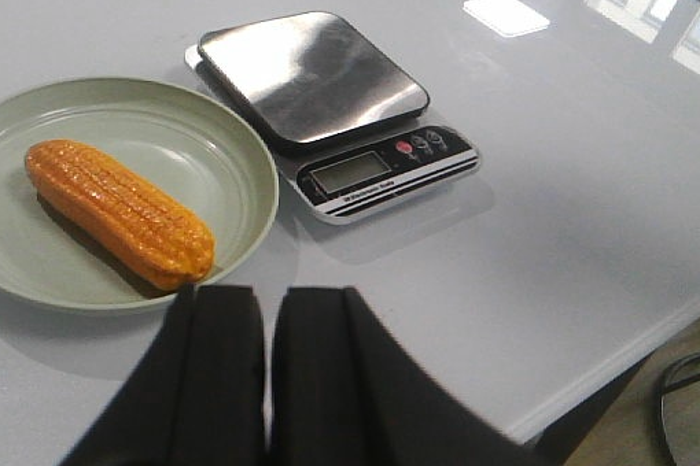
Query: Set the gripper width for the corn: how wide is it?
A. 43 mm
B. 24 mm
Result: A
